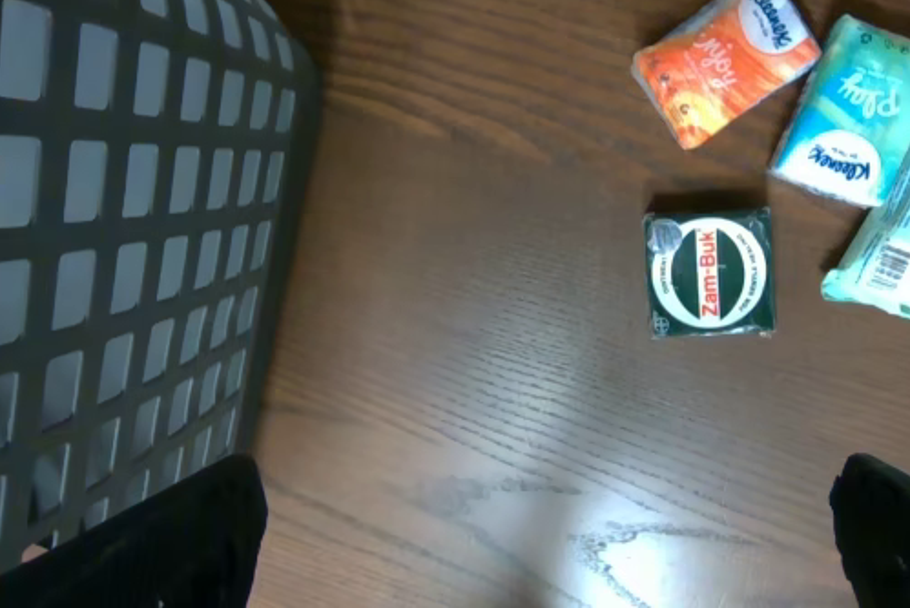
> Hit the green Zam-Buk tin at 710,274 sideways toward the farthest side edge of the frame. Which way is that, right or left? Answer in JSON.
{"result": "left"}
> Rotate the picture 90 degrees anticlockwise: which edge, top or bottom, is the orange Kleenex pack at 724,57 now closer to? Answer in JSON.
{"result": "top"}
